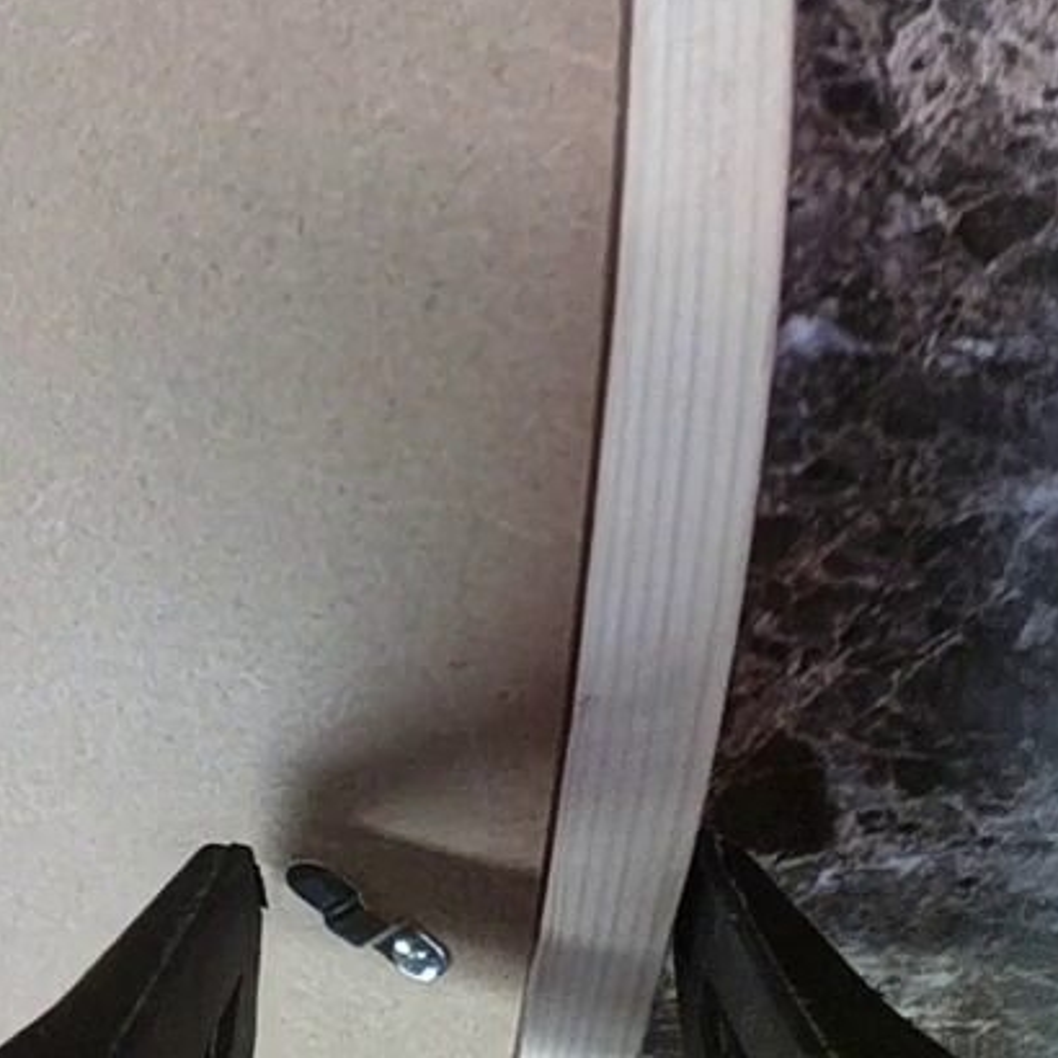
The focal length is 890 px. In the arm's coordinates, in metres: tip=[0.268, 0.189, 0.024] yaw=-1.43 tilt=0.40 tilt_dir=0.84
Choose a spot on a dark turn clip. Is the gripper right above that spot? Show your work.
Dark turn clip: at (365, 922)
Where the gripper would land: (488, 844)
Offset right in the image ≈ -0.017 m
Offset up in the image ≈ -0.017 m
Image right, in the arm's axes = (cos(yaw), sin(yaw)) = (cos(-1.43), sin(-1.43)) = (0.140, -0.990)
Image up, in the arm's axes = (-sin(yaw), cos(yaw)) = (0.990, 0.140)
Move = offset right · image right + offset up · image up = -0.017 · (0.140, -0.990) + (-0.017) · (0.990, 0.140) = (-0.019, 0.014) m
Target = tip + move = (0.268, 0.189) + (-0.019, 0.014) = (0.249, 0.203) m
Distance to move = √((-0.019)² + 0.014²) = 0.024 m
Lined up (within 0.02 m)? 0.024 ≥ 0.02, so no
